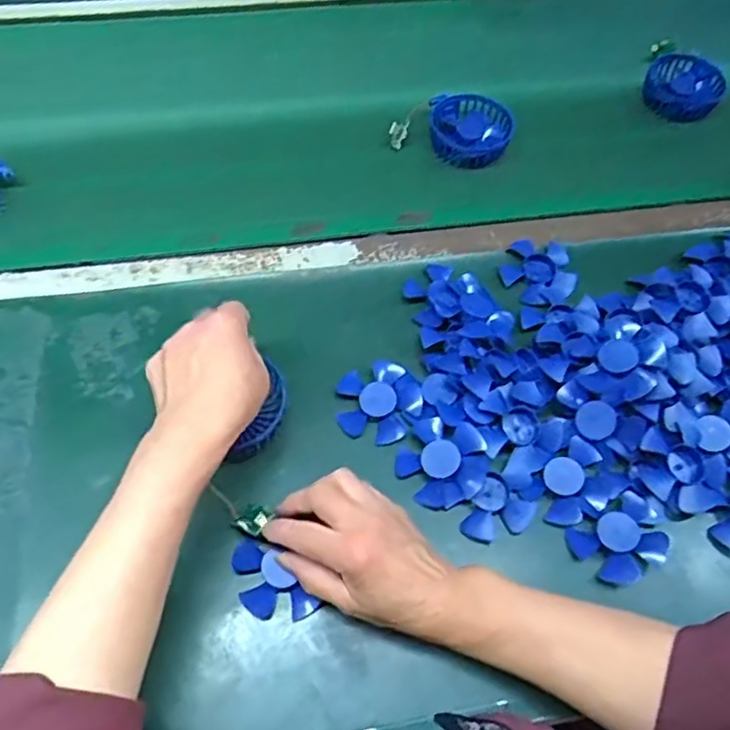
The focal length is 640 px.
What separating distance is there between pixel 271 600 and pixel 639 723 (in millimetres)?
253

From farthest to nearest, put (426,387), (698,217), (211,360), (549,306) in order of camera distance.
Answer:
(698,217) → (549,306) → (426,387) → (211,360)

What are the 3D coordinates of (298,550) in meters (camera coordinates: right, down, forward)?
(-0.045, 0.127, 0.438)

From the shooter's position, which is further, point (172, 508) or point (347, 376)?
point (347, 376)

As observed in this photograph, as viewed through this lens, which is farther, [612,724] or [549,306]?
[549,306]

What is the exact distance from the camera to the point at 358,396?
1.774ft

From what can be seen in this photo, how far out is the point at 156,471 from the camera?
1.295 ft

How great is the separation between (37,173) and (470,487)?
0.741 meters

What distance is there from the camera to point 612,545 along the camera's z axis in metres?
0.486

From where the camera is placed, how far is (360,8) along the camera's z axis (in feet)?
2.685

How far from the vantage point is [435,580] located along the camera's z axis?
43.0 cm

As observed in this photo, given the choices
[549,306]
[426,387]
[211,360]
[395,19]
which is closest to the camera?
[211,360]

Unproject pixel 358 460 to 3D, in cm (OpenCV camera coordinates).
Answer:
(-0.6, 7.7, 52.0)

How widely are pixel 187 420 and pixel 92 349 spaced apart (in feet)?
0.663

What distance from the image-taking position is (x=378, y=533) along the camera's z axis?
1.390 ft

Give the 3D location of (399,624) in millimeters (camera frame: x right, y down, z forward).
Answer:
(22, 170, 419)

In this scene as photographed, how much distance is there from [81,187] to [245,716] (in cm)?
73.4

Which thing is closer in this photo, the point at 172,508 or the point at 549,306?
the point at 172,508

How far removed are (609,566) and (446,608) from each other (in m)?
0.144

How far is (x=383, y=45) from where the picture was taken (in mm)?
833

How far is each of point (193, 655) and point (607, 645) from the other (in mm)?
276

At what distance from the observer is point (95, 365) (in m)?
0.551

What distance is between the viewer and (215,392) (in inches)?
16.30
